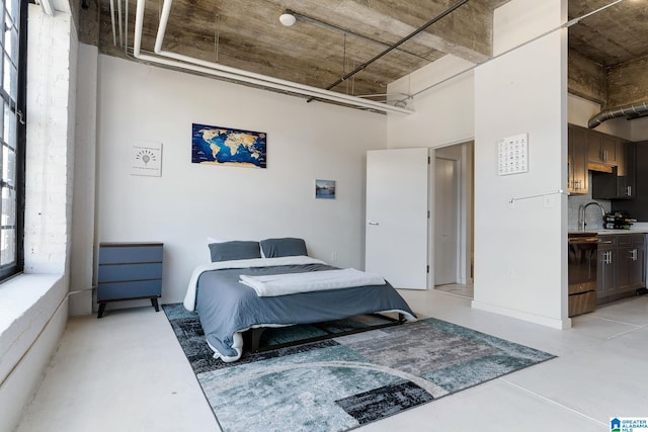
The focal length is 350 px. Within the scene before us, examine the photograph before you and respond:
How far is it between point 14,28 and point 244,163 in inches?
103

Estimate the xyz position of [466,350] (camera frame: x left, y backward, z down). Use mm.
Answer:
(-1128, -2803, 1068)

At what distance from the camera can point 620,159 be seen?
17.7 ft

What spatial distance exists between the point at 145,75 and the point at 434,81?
13.1 feet

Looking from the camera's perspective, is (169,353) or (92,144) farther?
(92,144)

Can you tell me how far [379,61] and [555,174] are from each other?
2981mm

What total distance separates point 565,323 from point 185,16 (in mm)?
5238

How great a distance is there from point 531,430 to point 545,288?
2218 mm

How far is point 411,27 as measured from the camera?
3.57 m

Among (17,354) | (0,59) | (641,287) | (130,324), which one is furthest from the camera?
(641,287)

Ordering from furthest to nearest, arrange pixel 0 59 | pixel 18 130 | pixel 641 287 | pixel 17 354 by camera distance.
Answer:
pixel 641 287, pixel 18 130, pixel 0 59, pixel 17 354

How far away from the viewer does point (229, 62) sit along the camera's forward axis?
15.9 feet

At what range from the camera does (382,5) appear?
333 centimetres

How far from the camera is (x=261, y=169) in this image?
505 centimetres

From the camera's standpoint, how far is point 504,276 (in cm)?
396

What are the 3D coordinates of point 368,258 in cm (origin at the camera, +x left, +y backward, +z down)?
(-71, -571, 69)

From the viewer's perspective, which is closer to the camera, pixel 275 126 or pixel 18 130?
pixel 18 130

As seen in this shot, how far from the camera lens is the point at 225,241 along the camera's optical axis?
4.63 m

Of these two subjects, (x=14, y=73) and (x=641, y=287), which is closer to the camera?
(x=14, y=73)

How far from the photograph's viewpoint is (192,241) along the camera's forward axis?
457 centimetres

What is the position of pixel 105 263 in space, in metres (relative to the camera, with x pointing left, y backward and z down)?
(2.28, -3.70, 0.50)

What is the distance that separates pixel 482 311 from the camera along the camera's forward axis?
411cm

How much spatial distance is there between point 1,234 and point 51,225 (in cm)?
62
